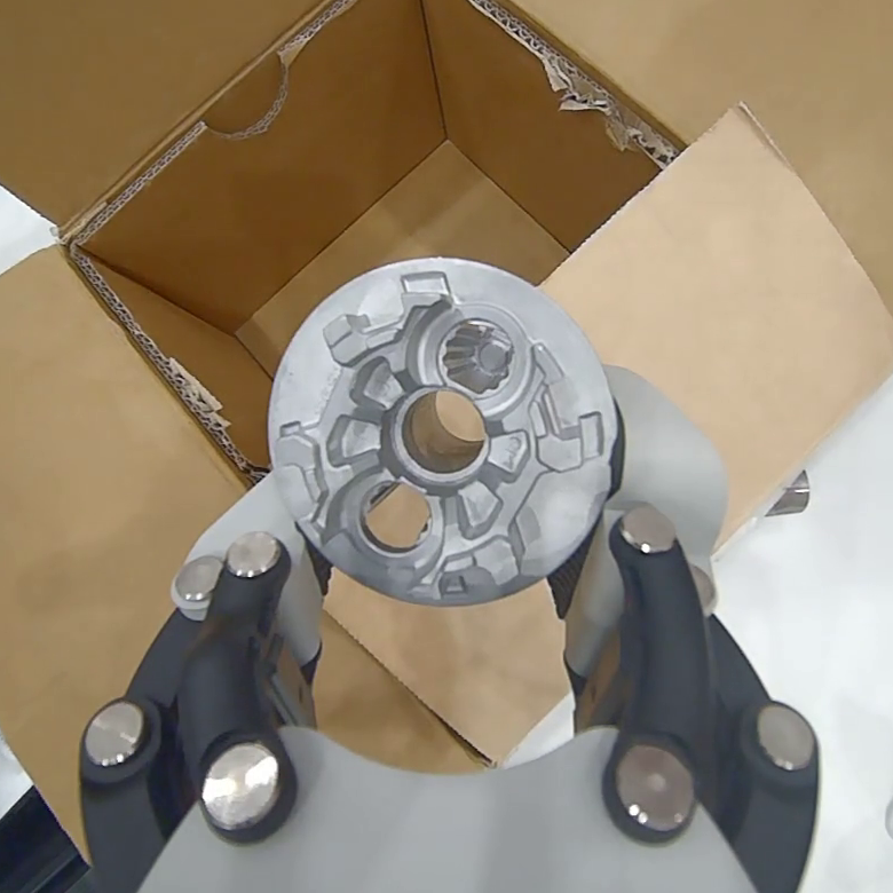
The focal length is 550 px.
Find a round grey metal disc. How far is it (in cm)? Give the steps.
Pixel: (407, 332)
Endpoints: (421, 602), (461, 259)
Span in pixels = √((461 - 421)² + (602 - 259)²) = 345 px
Actual span ≈ 5.7 cm
Depth = focal length × actual span / span in pixels = 550 × 5.7 / 345 = 9.1 cm
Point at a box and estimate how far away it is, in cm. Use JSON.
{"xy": [173, 13], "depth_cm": 23.1}
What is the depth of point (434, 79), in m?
0.357
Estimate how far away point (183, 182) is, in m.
0.279
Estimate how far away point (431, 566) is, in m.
0.092
